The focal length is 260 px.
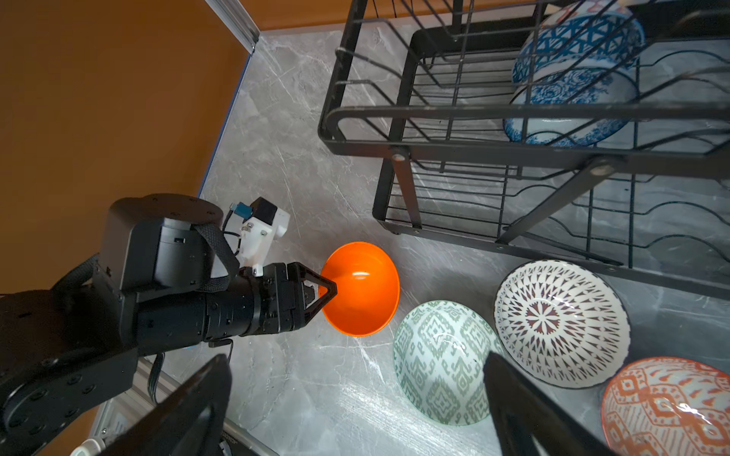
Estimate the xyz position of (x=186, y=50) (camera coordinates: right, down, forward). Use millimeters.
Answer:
(-357, -335, 537)

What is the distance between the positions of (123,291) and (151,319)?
0.033 metres

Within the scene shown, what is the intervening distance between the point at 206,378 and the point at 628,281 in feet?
1.342

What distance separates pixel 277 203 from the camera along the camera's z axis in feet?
1.579

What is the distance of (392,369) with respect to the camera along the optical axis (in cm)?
34.9

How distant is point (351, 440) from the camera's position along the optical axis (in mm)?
345

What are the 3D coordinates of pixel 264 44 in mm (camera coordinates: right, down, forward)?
(-215, -389, 602)

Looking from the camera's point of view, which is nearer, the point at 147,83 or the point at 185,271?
the point at 185,271

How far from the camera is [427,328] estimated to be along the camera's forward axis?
33.1 cm

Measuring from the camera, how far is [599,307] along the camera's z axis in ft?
0.856

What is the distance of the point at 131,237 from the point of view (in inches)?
6.37

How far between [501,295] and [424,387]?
13.7 cm

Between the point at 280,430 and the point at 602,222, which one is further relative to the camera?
the point at 280,430

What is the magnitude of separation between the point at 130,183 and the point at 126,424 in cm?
42.1

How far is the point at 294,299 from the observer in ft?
0.876

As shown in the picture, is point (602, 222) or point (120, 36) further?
point (120, 36)

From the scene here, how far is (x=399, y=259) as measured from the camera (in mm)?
381

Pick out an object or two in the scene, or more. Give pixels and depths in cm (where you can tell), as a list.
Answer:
- blue geometric bowl (580, 40): 26.1 cm
- white-and-black lattice bowl (561, 319): 28.8 cm
- pale green patterned bowl (437, 362): 32.4 cm
- orange-and-white diamond bowl (667, 407)
